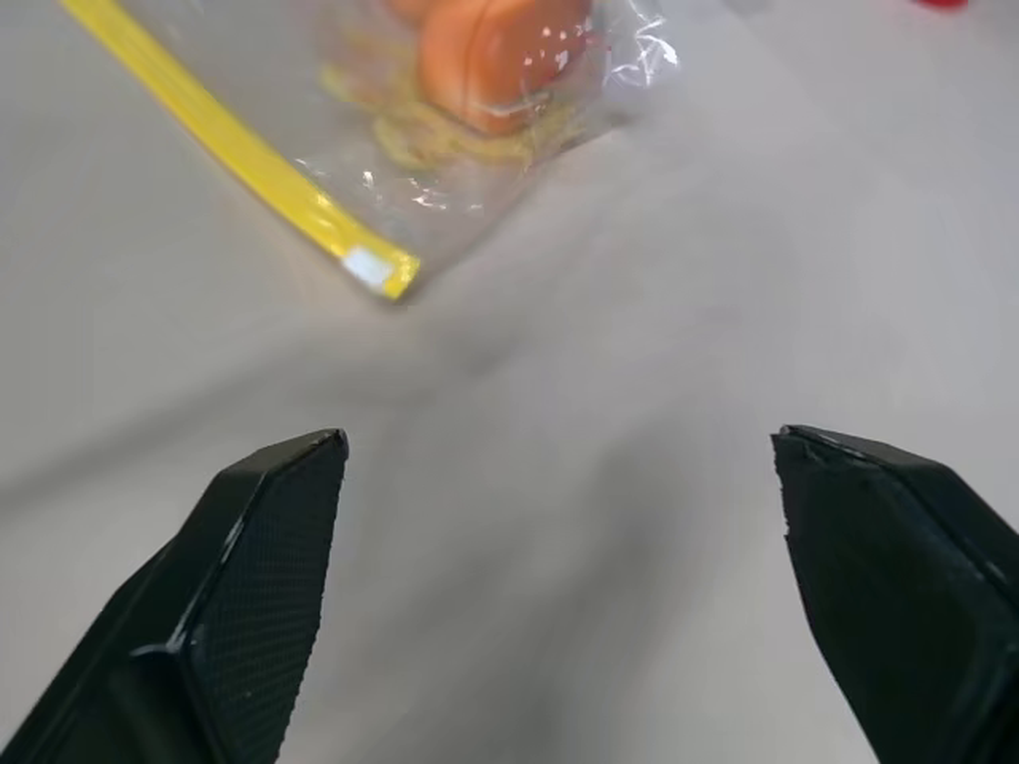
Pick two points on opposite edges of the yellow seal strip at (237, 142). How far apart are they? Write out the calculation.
Real size ≈ 1.2 cm
Endpoints: (221, 161), (249, 128)
Apparent size = √((249 - 221)² + (161 - 128)²) = 43 px
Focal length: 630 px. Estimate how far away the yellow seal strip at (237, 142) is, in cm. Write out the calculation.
Distance = focal length × real size / apparent size = 630 × 1.2 / 43 = 17.6 cm
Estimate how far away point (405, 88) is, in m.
0.202
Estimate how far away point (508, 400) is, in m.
0.161
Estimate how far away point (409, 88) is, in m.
0.202
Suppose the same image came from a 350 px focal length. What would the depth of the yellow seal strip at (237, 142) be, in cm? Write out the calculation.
Distance = focal length × real size / apparent size = 350 × 1.2 / 43 = 9.8 cm
